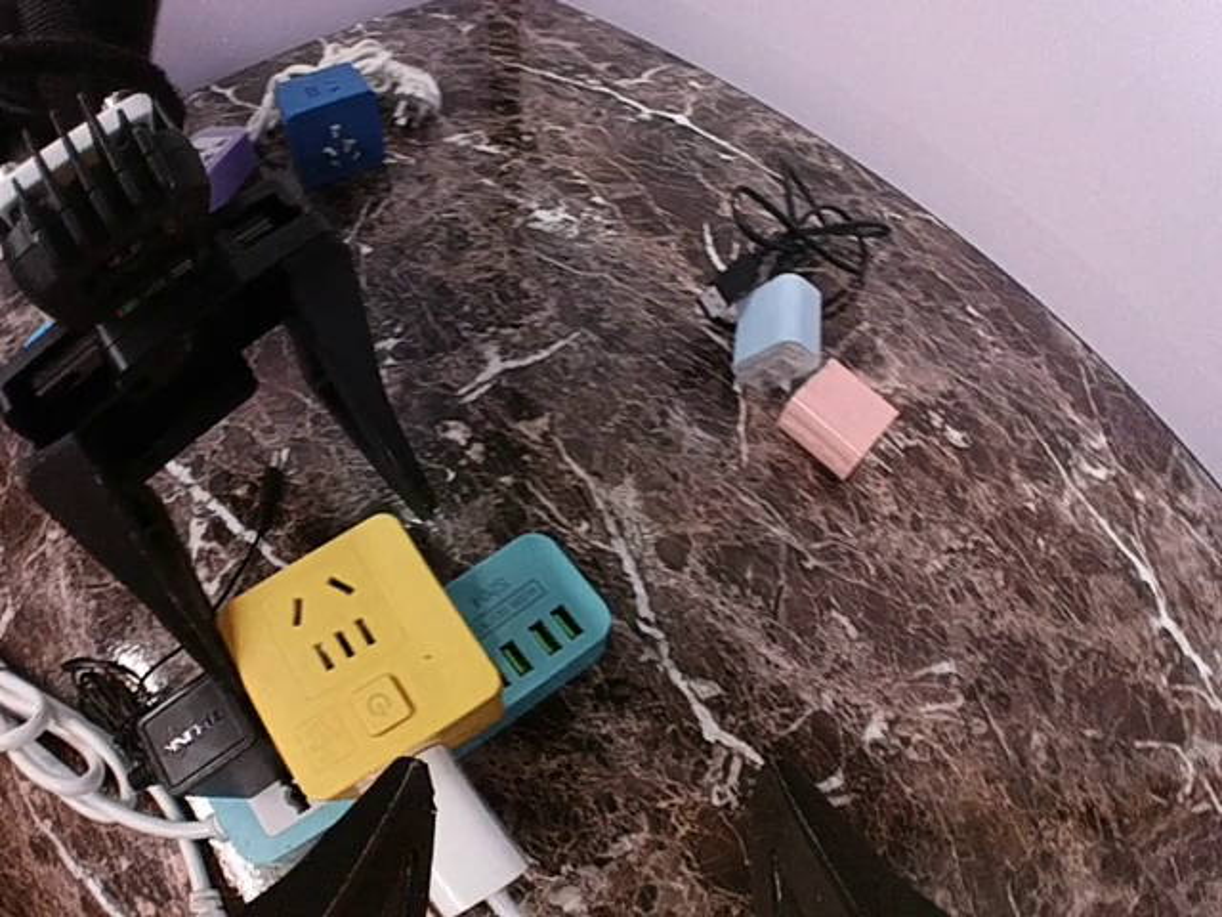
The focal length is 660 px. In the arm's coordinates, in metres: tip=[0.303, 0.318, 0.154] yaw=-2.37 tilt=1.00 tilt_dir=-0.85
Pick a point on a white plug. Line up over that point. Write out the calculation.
White plug: pixel (478, 858)
Where the gripper would land: (565, 812)
Error right in the image ≈ -0.025 m
Error up in the image ≈ -0.015 m
Image right, in the arm's axes = (cos(yaw), sin(yaw)) = (cos(-2.37), sin(-2.37)) = (-0.717, -0.697)
Image up, in the arm's axes = (-sin(yaw), cos(yaw)) = (0.697, -0.717)
Move = error right · image right + error up · image up = -0.025 · (-0.717, -0.697) + (-0.015) · (0.697, -0.717) = (0.007, 0.028) m
New position = tip + move = (0.303, 0.318) + (0.007, 0.028) = (0.310, 0.346) m
Length of the move = √(0.007² + 0.028²) = 0.029 m
Lined up before the move (within 0.02 m)? 0.029 ≥ 0.02, so no
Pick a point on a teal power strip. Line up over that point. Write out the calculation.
Teal power strip: pixel (537, 616)
Where the gripper would land: (565, 812)
Error right in the image ≈ -0.012 m
Error up in the image ≈ 0.067 m
Image right, in the arm's axes = (cos(yaw), sin(yaw)) = (cos(-2.37), sin(-2.37)) = (-0.717, -0.697)
Image up, in the arm's axes = (-sin(yaw), cos(yaw)) = (0.697, -0.717)
Move = error right · image right + error up · image up = -0.012 · (-0.717, -0.697) + 0.067 · (0.697, -0.717) = (0.055, -0.040) m
New position = tip + move = (0.303, 0.318) + (0.055, -0.040) = (0.358, 0.278) m
Length of the move = √(0.055² + (-0.040)²) = 0.068 m
Lined up before the move (within 0.02 m)? 0.068 ≥ 0.02, so no
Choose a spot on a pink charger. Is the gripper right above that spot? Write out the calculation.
Pink charger: pixel (833, 415)
Where the gripper would land: (565, 812)
Error right in the image ≈ 0.117 m
Error up in the image ≈ 0.161 m
Image right, in the arm's axes = (cos(yaw), sin(yaw)) = (cos(-2.37), sin(-2.37)) = (-0.717, -0.697)
Image up, in the arm's axes = (-sin(yaw), cos(yaw)) = (0.697, -0.717)
Move = error right · image right + error up · image up = 0.117 · (-0.717, -0.697) + 0.161 · (0.697, -0.717) = (0.028, -0.197) m
New position = tip + move = (0.303, 0.318) + (0.028, -0.197) = (0.331, 0.121) m
Length of the move = √(0.028² + (-0.197)²) = 0.199 m
Lined up (within 0.02 m)? 0.199 ≥ 0.02, so no
